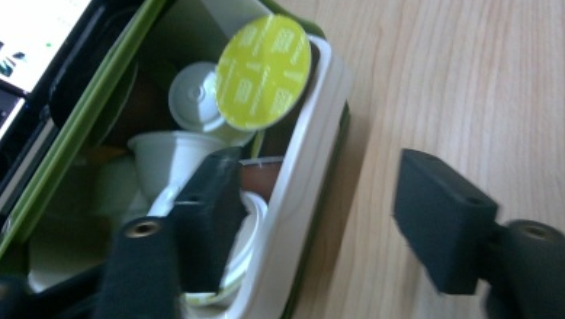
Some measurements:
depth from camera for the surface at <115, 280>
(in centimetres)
5.4 centimetres
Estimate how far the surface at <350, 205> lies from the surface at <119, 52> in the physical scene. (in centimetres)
13.2 centimetres
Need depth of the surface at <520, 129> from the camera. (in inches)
5.0 inches
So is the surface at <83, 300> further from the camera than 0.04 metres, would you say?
yes
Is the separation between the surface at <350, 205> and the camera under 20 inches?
yes
